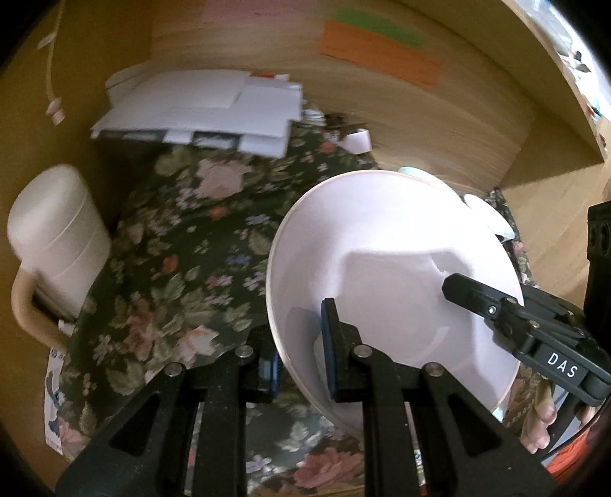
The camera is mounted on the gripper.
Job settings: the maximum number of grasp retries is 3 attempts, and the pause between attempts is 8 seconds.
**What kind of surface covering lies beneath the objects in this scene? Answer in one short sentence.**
The surface is covered with a dark floral-patterned cloth.

**Quick check: how far is the spot at (386, 268) from the point at (406, 127)? A rough figure will do. Say it as you would aloud.**
Three hundred twenty-six millimetres

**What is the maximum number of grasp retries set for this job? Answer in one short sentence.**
The maximum is 3 attempts.

**How far from the camera would you say the point at (256, 243) is? A rough figure will do. Say it as you would aloud.**
Two hundred fifty-seven millimetres

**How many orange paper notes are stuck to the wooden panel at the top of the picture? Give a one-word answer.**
One

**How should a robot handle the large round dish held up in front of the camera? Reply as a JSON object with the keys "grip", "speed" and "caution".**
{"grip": "hold the rim gently but firmly", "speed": "slow", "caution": "avoid knocking it or letting it slip, as it may break"}

